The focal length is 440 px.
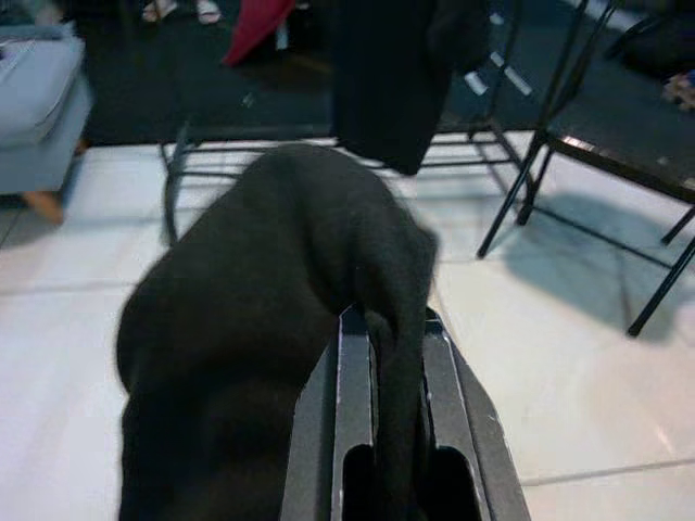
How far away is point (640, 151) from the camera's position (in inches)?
33.47

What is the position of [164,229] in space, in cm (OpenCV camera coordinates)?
(-48.2, -7.7, 114.2)

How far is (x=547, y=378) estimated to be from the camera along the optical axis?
905mm

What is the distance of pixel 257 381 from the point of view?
0.359 ft

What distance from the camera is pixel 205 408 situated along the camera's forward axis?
111mm

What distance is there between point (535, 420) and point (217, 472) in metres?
0.874

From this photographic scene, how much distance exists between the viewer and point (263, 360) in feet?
0.360

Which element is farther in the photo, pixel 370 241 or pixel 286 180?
pixel 286 180

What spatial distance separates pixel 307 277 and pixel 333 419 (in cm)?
5.1

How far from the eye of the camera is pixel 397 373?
0.245 ft

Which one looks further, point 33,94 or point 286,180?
point 33,94

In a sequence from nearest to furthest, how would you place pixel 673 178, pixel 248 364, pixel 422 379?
pixel 422 379, pixel 248 364, pixel 673 178

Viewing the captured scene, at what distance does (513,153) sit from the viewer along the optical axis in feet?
4.039

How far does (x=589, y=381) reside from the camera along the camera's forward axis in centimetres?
90.4

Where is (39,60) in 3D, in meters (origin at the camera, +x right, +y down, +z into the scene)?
(-0.728, -0.468, 1.026)

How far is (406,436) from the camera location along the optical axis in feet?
0.232

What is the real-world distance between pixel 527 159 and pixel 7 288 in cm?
122.5

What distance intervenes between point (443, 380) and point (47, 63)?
4.214 feet

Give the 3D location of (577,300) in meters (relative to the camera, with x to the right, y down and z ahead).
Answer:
(0.550, 0.099, 1.055)

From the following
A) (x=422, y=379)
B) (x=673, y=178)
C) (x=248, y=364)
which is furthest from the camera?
(x=673, y=178)

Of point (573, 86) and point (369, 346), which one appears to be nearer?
point (369, 346)

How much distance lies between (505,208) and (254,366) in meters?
1.064
